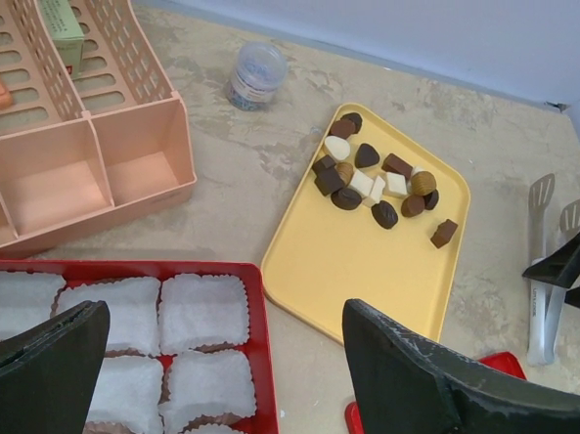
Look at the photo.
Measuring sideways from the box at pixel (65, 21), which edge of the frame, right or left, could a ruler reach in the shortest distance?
left

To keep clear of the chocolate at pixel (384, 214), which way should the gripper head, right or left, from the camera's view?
left

